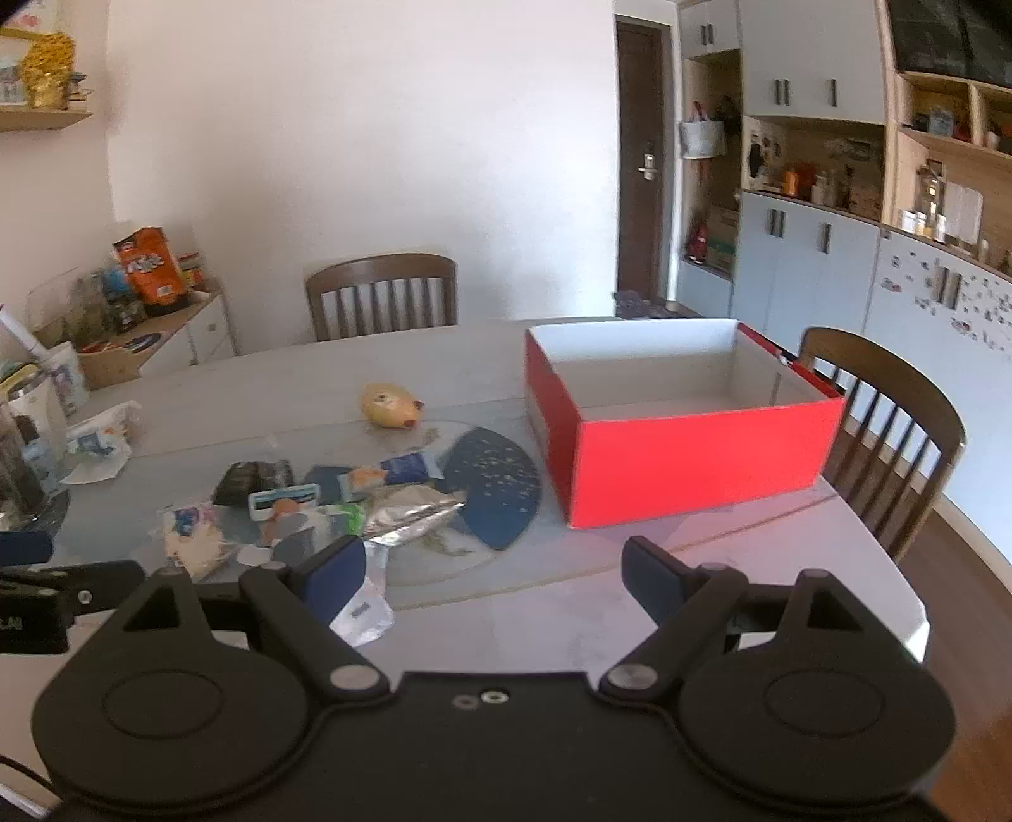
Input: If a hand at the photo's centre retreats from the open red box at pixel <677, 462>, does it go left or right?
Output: left
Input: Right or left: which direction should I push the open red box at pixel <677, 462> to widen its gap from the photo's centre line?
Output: right
